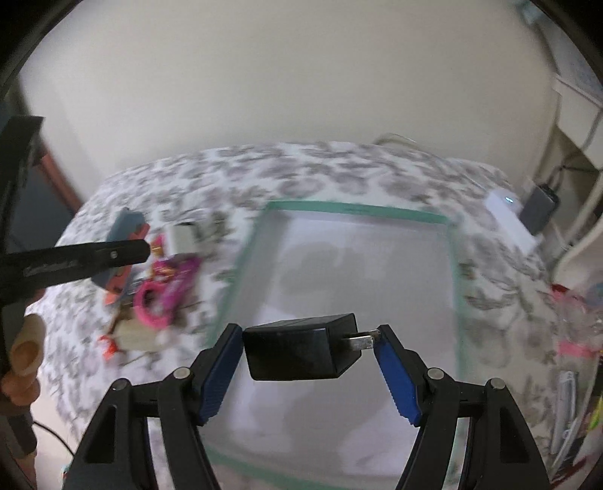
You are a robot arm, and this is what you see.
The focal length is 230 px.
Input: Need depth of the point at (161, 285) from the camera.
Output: 25.8 cm
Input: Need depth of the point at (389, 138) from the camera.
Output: 41.0 cm
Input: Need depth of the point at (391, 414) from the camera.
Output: 16.7 cm
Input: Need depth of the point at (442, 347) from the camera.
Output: 19.1 cm
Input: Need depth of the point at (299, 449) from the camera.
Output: 16.0 cm
